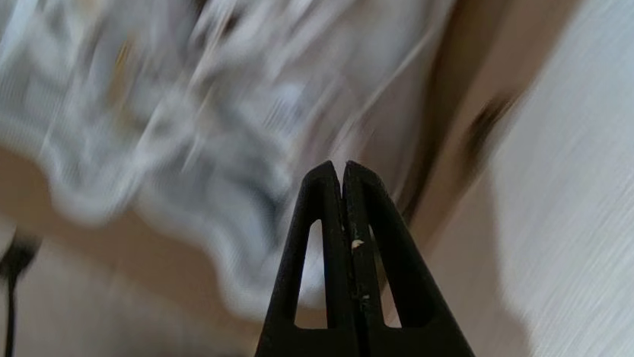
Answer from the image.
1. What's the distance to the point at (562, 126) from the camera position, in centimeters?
25.7
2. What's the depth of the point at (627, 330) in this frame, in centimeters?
30.5
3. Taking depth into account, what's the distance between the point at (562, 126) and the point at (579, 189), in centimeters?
3.9
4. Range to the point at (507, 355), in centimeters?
35.3
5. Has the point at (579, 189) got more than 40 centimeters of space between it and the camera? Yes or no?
no
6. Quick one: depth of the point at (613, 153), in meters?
0.254
